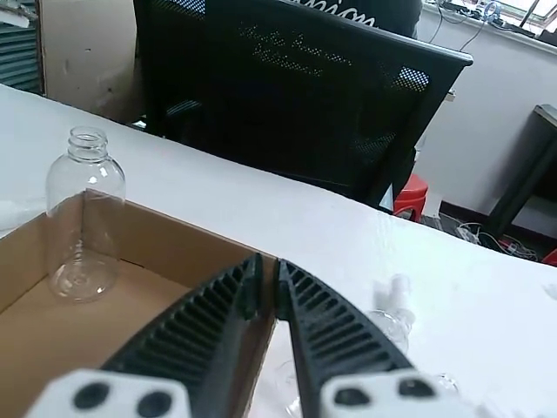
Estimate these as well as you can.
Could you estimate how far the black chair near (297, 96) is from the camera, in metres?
Approximately 0.586 metres.

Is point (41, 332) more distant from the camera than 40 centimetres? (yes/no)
No

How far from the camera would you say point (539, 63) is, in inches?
Around 62.3 inches.

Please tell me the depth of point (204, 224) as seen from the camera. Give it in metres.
Roughly 0.361 metres.

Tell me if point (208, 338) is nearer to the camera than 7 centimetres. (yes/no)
No

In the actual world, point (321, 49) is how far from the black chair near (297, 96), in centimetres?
My estimate is 7.8 centimetres.

